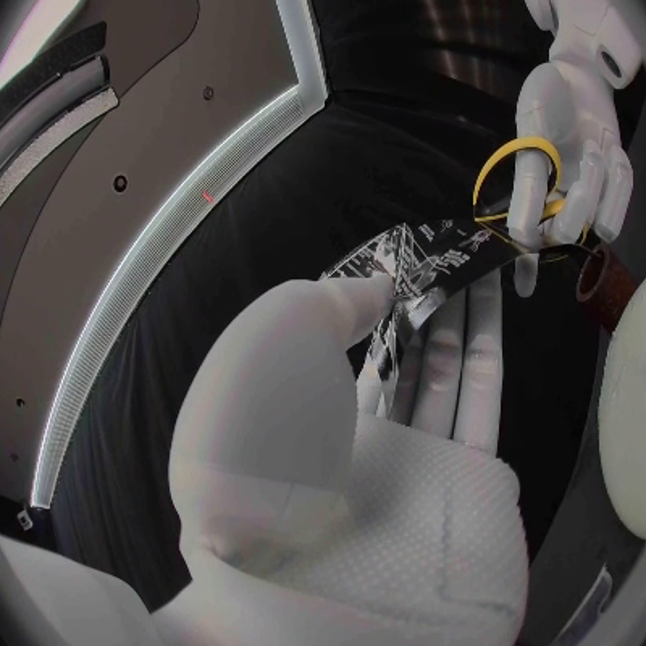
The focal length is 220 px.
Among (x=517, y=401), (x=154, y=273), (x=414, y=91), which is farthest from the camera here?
(x=154, y=273)

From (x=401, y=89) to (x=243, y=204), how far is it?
961 millimetres

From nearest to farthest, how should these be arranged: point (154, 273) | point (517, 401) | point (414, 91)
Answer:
point (517, 401)
point (414, 91)
point (154, 273)

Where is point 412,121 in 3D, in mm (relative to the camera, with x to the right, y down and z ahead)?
(453, -807, 864)

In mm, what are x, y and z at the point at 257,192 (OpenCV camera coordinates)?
(-341, -533, 1021)

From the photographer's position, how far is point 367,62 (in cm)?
80.7

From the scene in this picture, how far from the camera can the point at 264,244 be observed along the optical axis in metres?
0.876

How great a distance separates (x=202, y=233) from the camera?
3.428 feet

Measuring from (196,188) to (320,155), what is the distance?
698mm

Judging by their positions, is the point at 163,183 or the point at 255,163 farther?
the point at 255,163

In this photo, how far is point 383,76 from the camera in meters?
0.824

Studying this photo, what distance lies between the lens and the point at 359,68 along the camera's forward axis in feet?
2.816

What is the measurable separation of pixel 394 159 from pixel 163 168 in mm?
1152

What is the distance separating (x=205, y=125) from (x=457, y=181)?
1228mm

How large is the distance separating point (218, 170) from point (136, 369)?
95.5 centimetres

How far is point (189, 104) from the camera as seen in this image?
74.5 cm

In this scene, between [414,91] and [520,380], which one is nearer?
[520,380]

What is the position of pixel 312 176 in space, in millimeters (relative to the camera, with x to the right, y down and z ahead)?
(-52, -554, 946)

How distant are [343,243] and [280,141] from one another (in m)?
0.832

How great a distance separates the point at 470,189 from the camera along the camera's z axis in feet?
2.227

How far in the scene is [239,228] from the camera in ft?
3.155

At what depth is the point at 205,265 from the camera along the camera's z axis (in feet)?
3.090

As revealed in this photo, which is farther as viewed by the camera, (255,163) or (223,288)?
(255,163)
